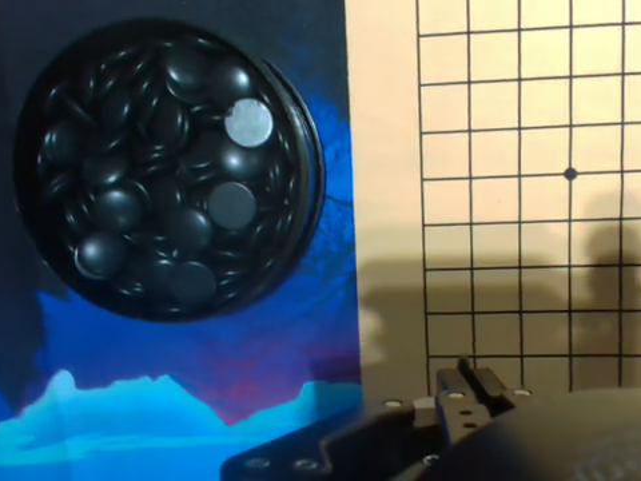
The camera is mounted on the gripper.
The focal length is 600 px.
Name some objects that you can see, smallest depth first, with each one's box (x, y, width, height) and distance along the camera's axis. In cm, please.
black go stone: [224, 99, 50, 49]; 25.6 cm
black go stone: [206, 55, 50, 56]; 25.8 cm
black go stone: [207, 182, 49, 48]; 25.9 cm
black go stone: [218, 140, 52, 42]; 26.1 cm
black go stone: [162, 44, 49, 58]; 26.1 cm
black go stone: [148, 96, 40, 50]; 26.4 cm
black go stone: [99, 87, 33, 45]; 26.4 cm
black go stone: [166, 208, 48, 49]; 26.6 cm
black go stone: [43, 122, 40, 46]; 26.7 cm
black go stone: [168, 262, 48, 44]; 26.8 cm
black bowl: [13, 19, 312, 303]; 26.9 cm
black go stone: [146, 176, 38, 44]; 26.9 cm
black go stone: [81, 155, 49, 35]; 27.0 cm
black go stone: [91, 184, 55, 50]; 27.3 cm
black go stone: [138, 257, 37, 42]; 27.3 cm
black go stone: [75, 232, 53, 49]; 27.7 cm

